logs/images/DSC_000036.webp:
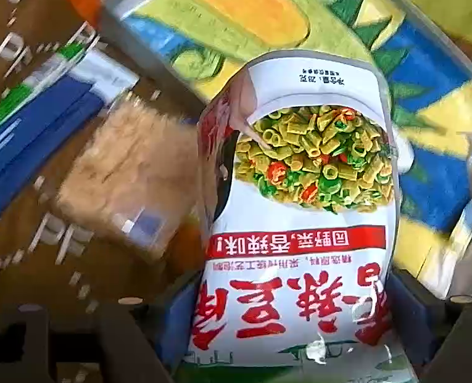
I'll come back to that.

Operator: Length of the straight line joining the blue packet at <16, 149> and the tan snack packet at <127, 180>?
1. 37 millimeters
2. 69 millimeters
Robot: 2. 69 millimeters
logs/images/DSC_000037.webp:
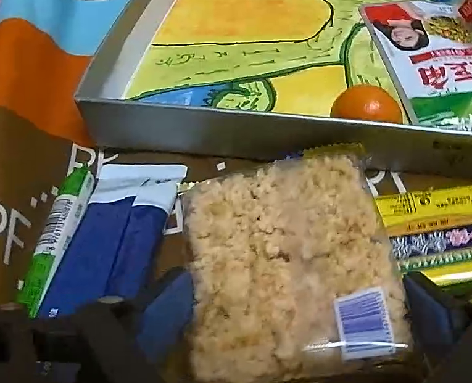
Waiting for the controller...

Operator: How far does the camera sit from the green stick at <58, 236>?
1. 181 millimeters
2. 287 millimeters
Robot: 1. 181 millimeters
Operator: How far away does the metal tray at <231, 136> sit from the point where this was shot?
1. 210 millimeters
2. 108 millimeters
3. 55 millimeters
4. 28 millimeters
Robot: 1. 210 millimeters
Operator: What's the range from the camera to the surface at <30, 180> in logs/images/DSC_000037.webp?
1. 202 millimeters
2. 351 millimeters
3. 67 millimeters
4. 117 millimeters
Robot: 1. 202 millimeters
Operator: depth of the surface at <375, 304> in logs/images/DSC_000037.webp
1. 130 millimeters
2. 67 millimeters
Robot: 1. 130 millimeters
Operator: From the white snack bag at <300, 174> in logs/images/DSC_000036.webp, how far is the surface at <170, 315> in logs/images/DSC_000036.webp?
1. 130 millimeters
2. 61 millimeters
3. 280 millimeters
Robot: 2. 61 millimeters
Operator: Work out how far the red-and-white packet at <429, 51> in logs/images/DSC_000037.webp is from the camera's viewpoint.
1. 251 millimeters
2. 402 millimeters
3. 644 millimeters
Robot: 1. 251 millimeters
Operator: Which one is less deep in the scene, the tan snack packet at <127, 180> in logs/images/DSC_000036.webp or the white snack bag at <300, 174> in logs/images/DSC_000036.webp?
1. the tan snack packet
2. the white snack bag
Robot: 2. the white snack bag
